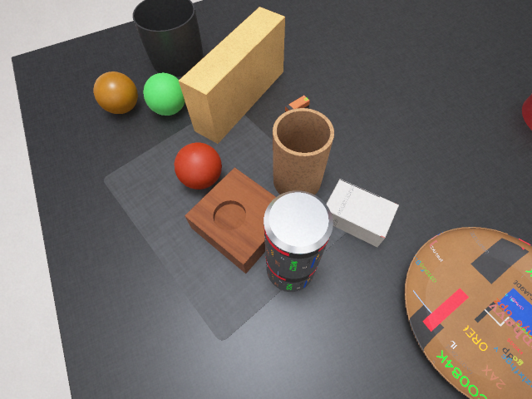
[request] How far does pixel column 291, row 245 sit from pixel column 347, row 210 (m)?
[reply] 0.15 m
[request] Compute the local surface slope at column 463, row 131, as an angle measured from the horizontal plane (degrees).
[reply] 0°
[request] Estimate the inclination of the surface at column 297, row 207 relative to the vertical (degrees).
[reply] 90°
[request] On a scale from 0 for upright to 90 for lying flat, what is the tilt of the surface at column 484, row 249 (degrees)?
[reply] 75°
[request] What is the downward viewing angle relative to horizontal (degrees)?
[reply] 62°
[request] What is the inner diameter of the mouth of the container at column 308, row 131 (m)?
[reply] 0.05 m
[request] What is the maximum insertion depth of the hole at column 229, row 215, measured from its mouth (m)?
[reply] 0.01 m
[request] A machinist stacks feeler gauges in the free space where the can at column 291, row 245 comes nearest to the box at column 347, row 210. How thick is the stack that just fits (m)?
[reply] 0.04 m
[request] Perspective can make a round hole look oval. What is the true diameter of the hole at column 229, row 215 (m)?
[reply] 0.04 m
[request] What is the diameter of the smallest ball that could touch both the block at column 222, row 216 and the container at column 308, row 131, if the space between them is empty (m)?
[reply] 0.02 m
